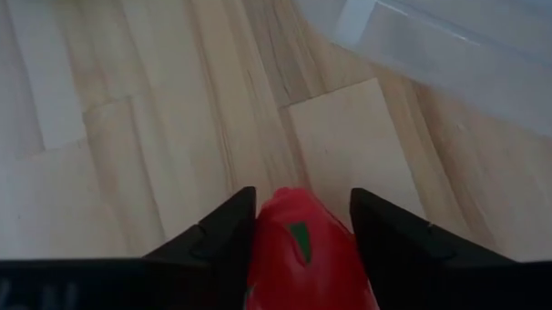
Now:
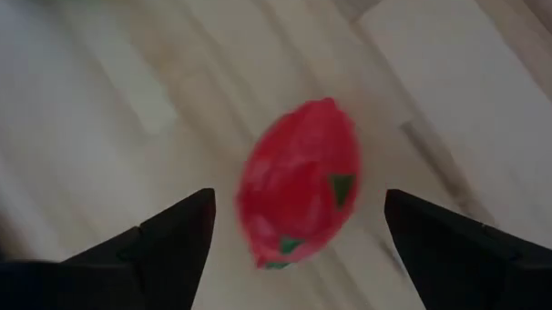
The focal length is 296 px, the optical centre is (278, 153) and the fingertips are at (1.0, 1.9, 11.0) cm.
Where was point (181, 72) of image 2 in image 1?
[106, 99]
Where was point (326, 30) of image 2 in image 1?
[256, 107]
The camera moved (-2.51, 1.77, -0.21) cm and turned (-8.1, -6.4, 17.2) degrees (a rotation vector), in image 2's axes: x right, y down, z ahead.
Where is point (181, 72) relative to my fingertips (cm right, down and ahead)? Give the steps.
In image 1: (106, 99)
Lens distortion: small
Without the rotation = (106, 99) rotated by (8.1, 6.4, -17.2) degrees = (130, 107)
Disparity in x = 130 − 181 = -51 px
Pixels from centre = 130 − 278 = -148 px
Depth = (focal length × move right − pixels from centre × move ahead) / disparity = (296 × (-2.51) − (-148) × (-0.21)) / (-51) = (-742.96 − 31.08) / (-51) = -774.04 / (-51) = 15.2 cm
Right of the camera = (x − centre x) × depth / focal length = (181 − 278) × 15.2 / 296 = -5.0 cm
Down from the camera = (y − centre y) × depth / focal length = (72 − 153) × 15.2 / 296 = -4.2 cm
From the fingertips = (right, down, depth) − fingertips = (-5.0, -4.2, 15.2) − (1.0, 1.9, 11.0) = (-6.0, -6.1, 4.2) cm
Would the fingertips close on that exact spot? no
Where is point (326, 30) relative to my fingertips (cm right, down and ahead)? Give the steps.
In image 1: (256, 107)
Lens distortion: small
Without the rotation = (256, 107) rotated by (8.1, 6.4, -17.2) degrees = (269, 68)
Disparity in x = 269 − 326 = -57 px
Pixels from centre = 269 − 278 = -9 px
Depth = (focal length × move right − pixels from centre × move ahead) / disparity = (296 × (-2.51) − (-9) × (-0.21)) / (-57) = (-742.96 − 1.89) / (-57) = -744.85 / (-57) = 13.1 cm
Right of the camera = (x − centre x) × depth / focal length = (326 − 278) × 13.1 / 296 = 2.1 cm
Down from the camera = (y − centre y) × depth / focal length = (30 − 153) × 13.1 / 296 = -5.4 cm
From the fingertips = (right, down, depth) − fingertips = (2.1, -5.4, 13.1) − (1.0, 1.9, 11.0) = (1.1, -7.3, 2.1) cm
Would the fingertips close on that exact spot? no
